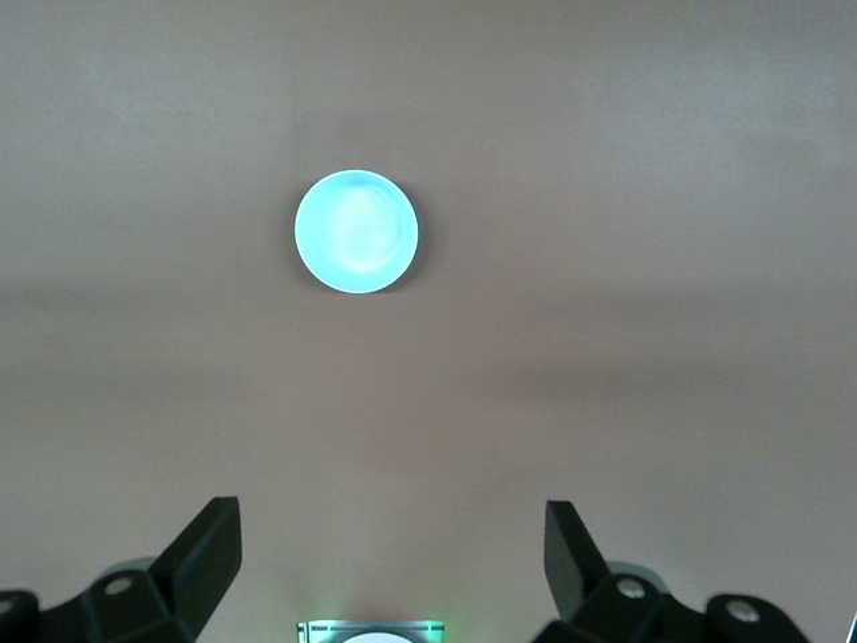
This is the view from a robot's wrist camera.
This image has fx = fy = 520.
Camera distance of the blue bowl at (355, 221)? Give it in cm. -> 54.3 cm
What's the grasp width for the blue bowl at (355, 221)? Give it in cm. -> 12.0 cm
